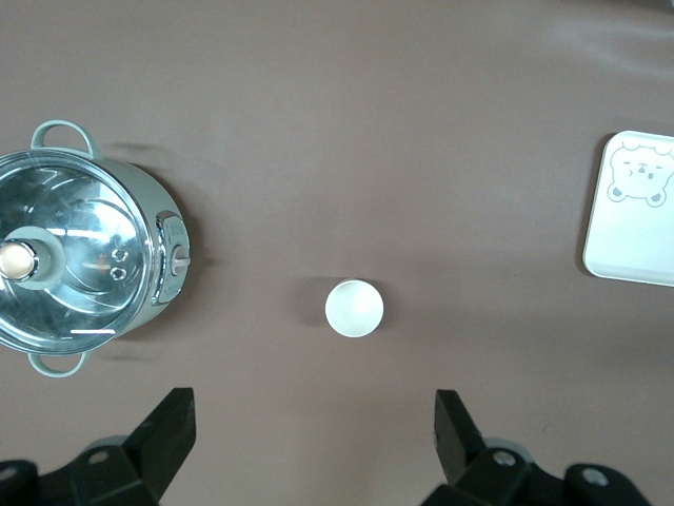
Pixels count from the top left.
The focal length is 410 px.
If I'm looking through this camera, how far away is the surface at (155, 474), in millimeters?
121 mm

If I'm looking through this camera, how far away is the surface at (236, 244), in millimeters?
612 mm

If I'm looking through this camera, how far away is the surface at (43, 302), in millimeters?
532 mm

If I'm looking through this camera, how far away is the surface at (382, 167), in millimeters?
606 mm

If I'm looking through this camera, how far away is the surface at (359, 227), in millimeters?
615 mm

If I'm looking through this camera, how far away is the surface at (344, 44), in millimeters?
585 mm

